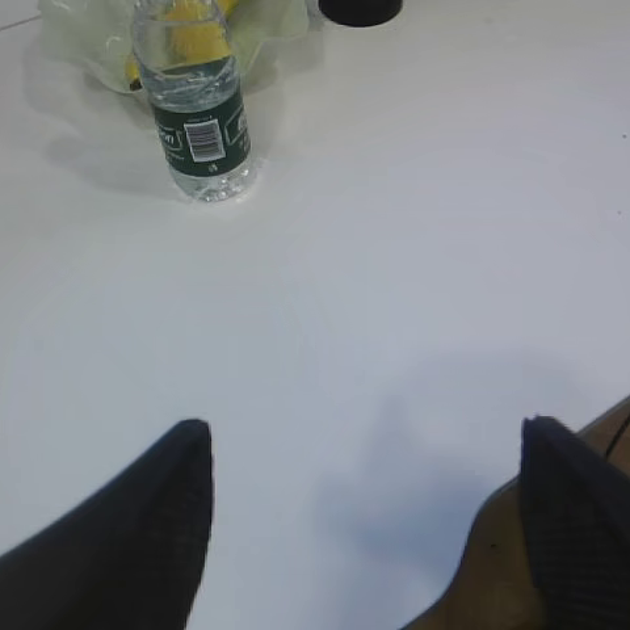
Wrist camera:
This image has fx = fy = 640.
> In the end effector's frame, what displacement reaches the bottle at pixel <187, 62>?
left by 102 mm, up by 63 mm, forward by 297 mm
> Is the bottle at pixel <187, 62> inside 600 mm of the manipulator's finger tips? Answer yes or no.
yes
